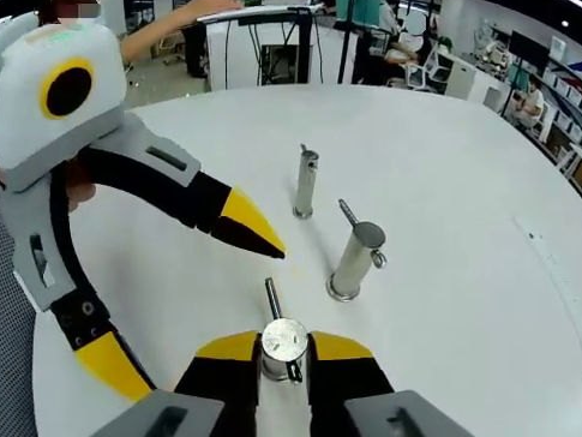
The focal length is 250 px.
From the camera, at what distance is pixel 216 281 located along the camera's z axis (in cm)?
17.9

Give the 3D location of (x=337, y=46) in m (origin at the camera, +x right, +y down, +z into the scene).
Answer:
(0.378, -1.285, 1.562)

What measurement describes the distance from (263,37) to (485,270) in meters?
1.94

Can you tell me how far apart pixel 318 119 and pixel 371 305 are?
0.954ft

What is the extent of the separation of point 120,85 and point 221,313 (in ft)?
0.50

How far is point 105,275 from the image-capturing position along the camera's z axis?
0.549 feet

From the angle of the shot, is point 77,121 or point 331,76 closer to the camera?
point 77,121

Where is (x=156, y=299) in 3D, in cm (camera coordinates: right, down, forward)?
(-9.9, 6.0, 16.2)

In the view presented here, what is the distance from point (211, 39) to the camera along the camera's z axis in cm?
150.0

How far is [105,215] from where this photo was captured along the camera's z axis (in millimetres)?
211

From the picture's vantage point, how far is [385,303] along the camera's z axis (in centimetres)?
17.6

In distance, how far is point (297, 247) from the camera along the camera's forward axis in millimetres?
206

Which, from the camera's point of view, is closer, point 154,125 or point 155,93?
point 154,125

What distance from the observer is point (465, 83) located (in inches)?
87.30

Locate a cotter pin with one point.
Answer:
(274, 294)

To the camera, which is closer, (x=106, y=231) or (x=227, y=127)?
(x=106, y=231)

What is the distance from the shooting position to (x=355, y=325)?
0.538ft

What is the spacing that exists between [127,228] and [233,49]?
1.89 m
